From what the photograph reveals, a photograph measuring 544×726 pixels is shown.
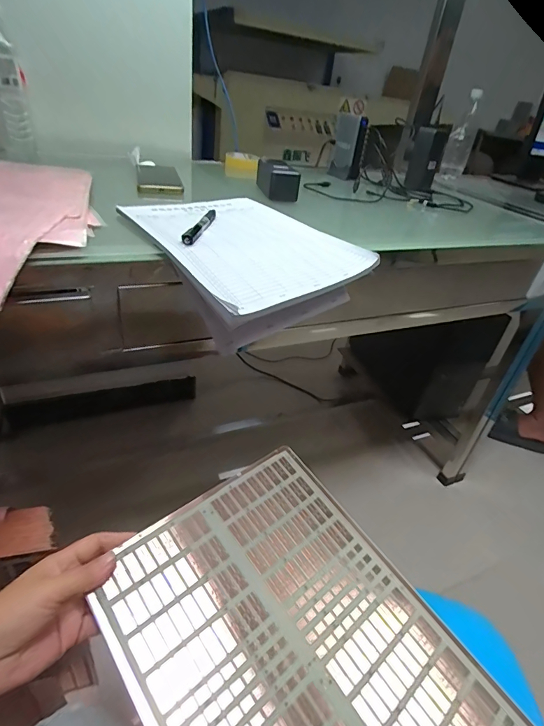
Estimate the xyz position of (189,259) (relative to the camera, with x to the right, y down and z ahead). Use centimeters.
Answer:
(-9.3, -11.7, 45.7)

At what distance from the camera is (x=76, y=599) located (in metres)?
0.342

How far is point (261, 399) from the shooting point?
1456mm

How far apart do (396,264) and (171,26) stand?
648mm

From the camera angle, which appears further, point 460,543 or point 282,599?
point 460,543

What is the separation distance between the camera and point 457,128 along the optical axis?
1140mm

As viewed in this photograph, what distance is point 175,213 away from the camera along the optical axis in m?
0.571

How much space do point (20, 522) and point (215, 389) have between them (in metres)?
0.889

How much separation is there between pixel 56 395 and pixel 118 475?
0.440m

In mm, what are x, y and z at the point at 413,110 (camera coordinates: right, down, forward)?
(391, -697, 1111)

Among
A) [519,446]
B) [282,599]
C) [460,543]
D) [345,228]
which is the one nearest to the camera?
[282,599]

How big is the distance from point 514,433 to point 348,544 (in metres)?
1.196

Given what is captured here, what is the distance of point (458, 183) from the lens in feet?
3.919

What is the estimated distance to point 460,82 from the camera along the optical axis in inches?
42.50

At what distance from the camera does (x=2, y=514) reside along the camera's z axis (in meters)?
0.531

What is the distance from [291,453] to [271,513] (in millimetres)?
78

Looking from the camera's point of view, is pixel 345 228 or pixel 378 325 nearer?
pixel 378 325

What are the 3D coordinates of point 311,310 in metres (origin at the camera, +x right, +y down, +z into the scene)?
(0.047, -0.062, 0.482)

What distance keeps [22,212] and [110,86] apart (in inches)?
21.21

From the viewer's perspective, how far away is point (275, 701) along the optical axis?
31.0 cm

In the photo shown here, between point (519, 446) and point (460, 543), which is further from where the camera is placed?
point (519, 446)

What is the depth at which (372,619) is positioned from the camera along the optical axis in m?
0.365

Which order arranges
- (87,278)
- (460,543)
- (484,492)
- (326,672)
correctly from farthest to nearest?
(484,492) → (460,543) → (87,278) → (326,672)
